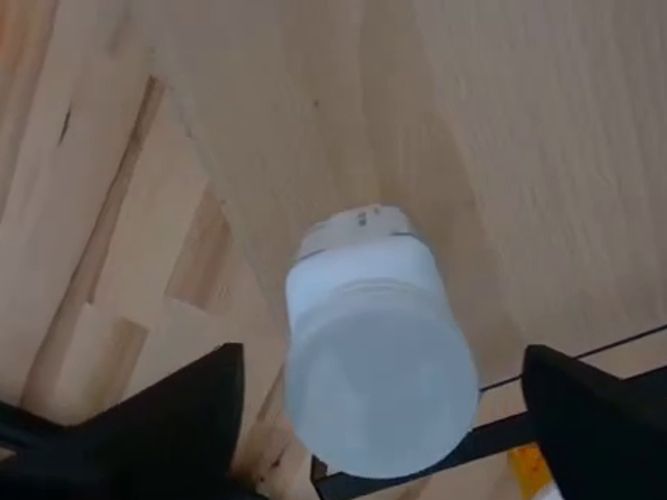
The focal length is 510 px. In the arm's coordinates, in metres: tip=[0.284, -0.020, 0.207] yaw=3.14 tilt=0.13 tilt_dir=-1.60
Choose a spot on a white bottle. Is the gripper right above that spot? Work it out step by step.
White bottle: at (381, 366)
Going straight down, the gripper lands at: (394, 373)
Offset right in the picture ≈ -0.004 m
Offset up in the picture ≈ 0.006 m
Picture right, in the arm's axes = (cos(yaw), sin(yaw)) = (cos(3.14), sin(3.14)) = (-1.000, 0.002)
Picture up, in the arm's axes = (-sin(yaw), cos(yaw)) = (-0.002, -1.000)
Move = offset right * picture right + offset up * picture up = -0.004 * (-1.000, 0.002) + 0.006 * (-0.002, -1.000) = (0.004, -0.006) m
Target = tip + move = (0.284, -0.020) + (0.004, -0.006) = (0.288, -0.026) m
Length of the move = sqrt(0.004^2 + (-0.006)^2) = 0.007 m
Lined up (within 0.02 m)? 0.007 < 0.02, so yes
